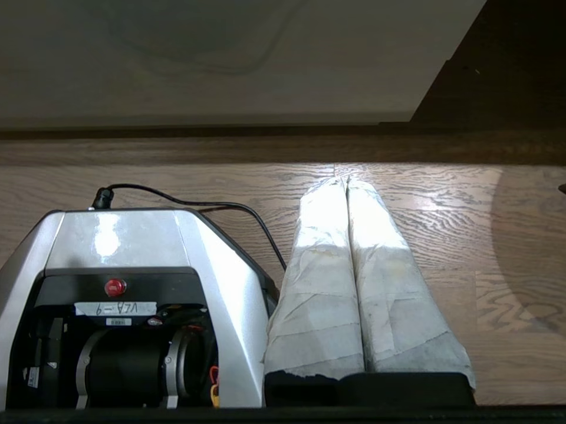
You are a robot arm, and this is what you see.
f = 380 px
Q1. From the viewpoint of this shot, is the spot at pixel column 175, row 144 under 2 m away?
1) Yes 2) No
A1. 1

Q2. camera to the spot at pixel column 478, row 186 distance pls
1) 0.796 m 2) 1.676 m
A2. 1

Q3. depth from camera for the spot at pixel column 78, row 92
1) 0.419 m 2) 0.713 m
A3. 2

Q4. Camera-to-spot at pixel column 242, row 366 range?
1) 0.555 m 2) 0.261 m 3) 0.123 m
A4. 1

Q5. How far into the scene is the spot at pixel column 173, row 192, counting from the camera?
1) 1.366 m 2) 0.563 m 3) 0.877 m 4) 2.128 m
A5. 3

